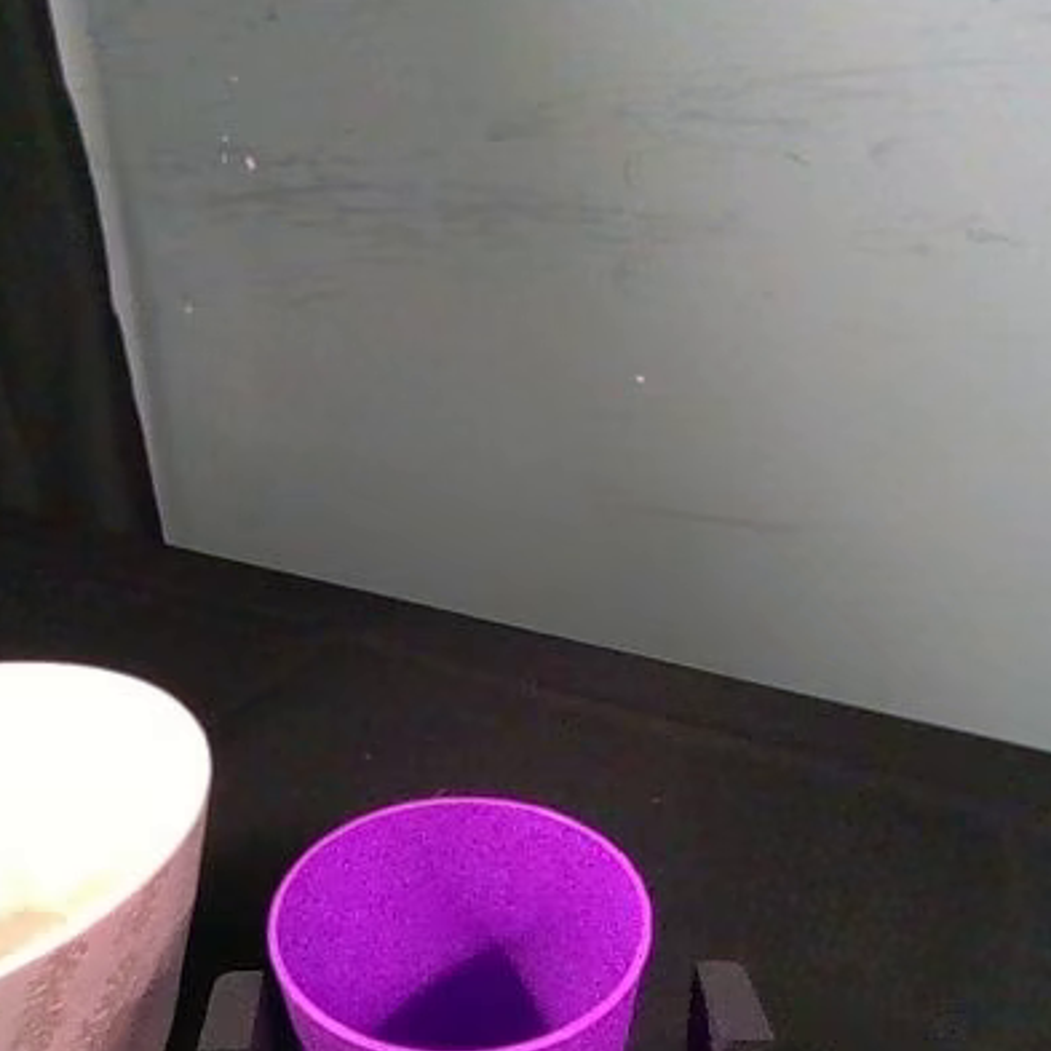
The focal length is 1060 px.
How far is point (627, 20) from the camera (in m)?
0.610
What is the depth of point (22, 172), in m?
0.823
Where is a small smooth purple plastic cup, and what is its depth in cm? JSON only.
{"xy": [458, 945], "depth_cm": 21.2}
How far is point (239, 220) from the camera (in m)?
0.820
